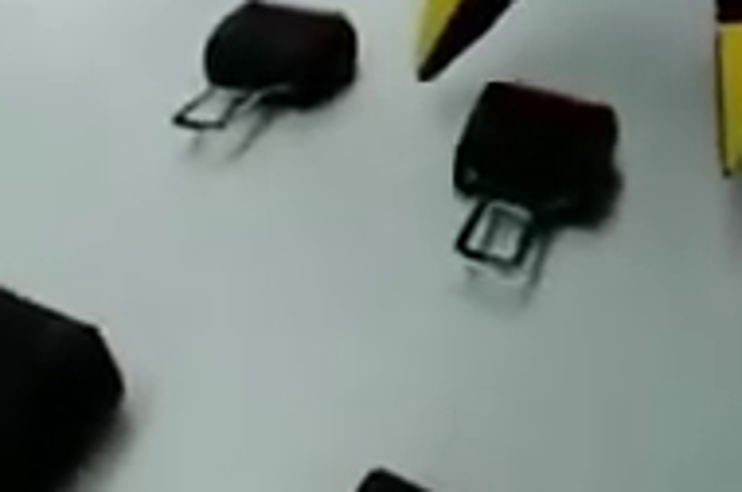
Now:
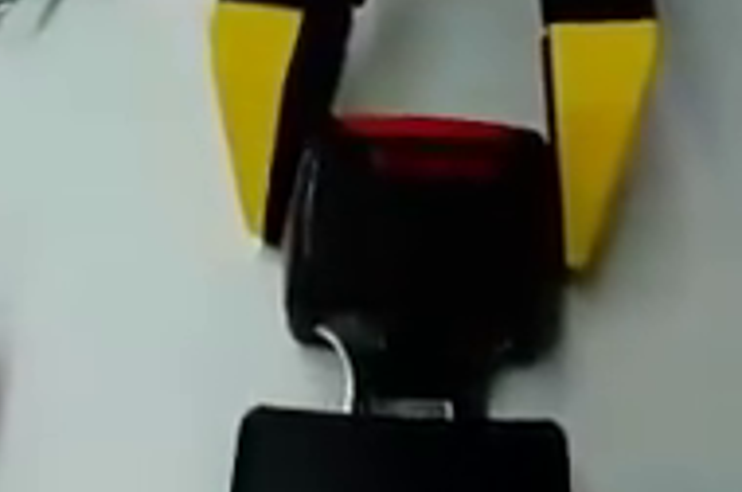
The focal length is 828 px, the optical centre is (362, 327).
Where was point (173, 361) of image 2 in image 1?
[281, 441]
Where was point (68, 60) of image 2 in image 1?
[256, 185]
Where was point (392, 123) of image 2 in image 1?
moved
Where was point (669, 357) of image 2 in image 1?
out of view
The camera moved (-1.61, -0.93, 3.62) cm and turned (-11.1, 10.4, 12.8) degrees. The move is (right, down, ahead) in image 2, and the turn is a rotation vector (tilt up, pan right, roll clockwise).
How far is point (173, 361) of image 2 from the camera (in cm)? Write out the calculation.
Same point in image 1: (281, 441)
Lens distortion: small
With the camera's turn undone = (281, 441) rotated by (11.1, -10.4, -12.8) degrees = (137, 314)
Disparity in y = 314 - 361 = -47 px
Pixels from centre = 314 - 327 = -13 px
Depth = (focal length · move down - pixels from centre · move ahead) / disparity = (828 · (-0.93) - (-13) · 3.62) / (-47) = (-770.04 - (-47.06)) / (-47) = -722.98 / (-47) = 15.4 cm
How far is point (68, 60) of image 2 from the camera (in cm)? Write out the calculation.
Same point in image 1: (256, 185)
Lens distortion: too large to triangulate
Estimated depth ≈ 20.8 cm
